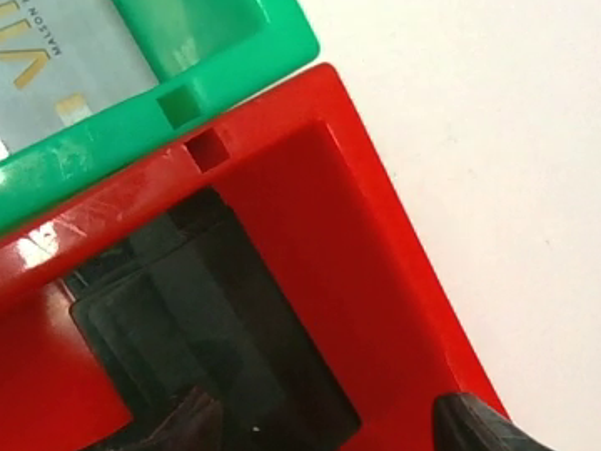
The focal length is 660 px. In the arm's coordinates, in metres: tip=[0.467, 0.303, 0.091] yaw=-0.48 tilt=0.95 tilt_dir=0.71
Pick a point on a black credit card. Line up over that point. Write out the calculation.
Black credit card: pixel (222, 361)
Where the gripper would land: (234, 376)
Error right in the image ≈ -0.005 m
Error up in the image ≈ 0.004 m
Image right, in the arm's axes = (cos(yaw), sin(yaw)) = (cos(-0.48), sin(-0.48)) = (0.887, -0.462)
Image up, in the arm's axes = (-sin(yaw), cos(yaw)) = (0.462, 0.887)
Move = error right × image right + error up × image up = -0.005 × (0.887, -0.462) + 0.004 × (0.462, 0.887) = (-0.003, 0.006) m
New position = tip + move = (0.467, 0.303) + (-0.003, 0.006) = (0.464, 0.309) m
Length of the move = √((-0.003)² + 0.006²) = 0.007 m
Lined up to begin with (within 0.02 m)? 0.007 < 0.02, so yes
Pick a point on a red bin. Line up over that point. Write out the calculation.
Red bin: pixel (393, 276)
Where the gripper would land: (234, 376)
Error right in the image ≈ 0.013 m
Error up in the image ≈ 0.028 m
Image right, in the arm's axes = (cos(yaw), sin(yaw)) = (cos(-0.48), sin(-0.48)) = (0.887, -0.462)
Image up, in the arm's axes = (-sin(yaw), cos(yaw)) = (0.462, 0.887)
Move = error right × image right + error up × image up = 0.013 × (0.887, -0.462) + 0.028 × (0.462, 0.887) = (0.024, 0.019) m
New position = tip + move = (0.467, 0.303) + (0.024, 0.019) = (0.491, 0.322) m
Length of the move = √(0.024² + 0.019²) = 0.031 m
Lined up to begin with (within 0.02 m)? 0.031 ≥ 0.02, so no
